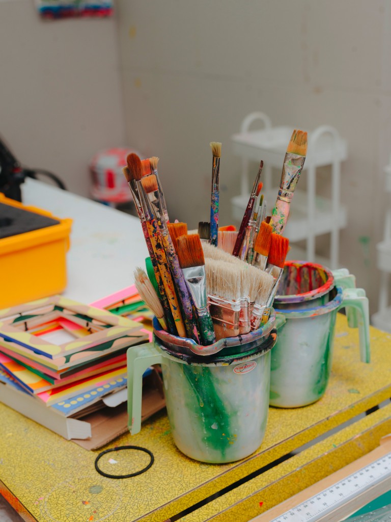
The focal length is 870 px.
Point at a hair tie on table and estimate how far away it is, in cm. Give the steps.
Position in the image: (118, 449)
Opposite edges: (94, 466), (153, 457)
Span in the image = sqrt((153 - 94)^2 + (466 - 457)^2) = 60 px
Physical span: about 6.3 cm
Depth = focal length * physical span / span in the image = 870 * 6.3 / 60 = 91.3 cm
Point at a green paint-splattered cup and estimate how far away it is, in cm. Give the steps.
Position in the image: (208, 397)
Opposite edges: (128, 375), (266, 414)
Span in the image = sqrt((266 - 128)^2 + (414 - 375)^2) = 143 px
Physical span: about 14.4 cm
Depth = focal length * physical span / span in the image = 870 * 14.4 / 143 = 87.6 cm
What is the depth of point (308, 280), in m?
1.01
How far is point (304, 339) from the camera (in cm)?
92.7
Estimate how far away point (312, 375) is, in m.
0.95
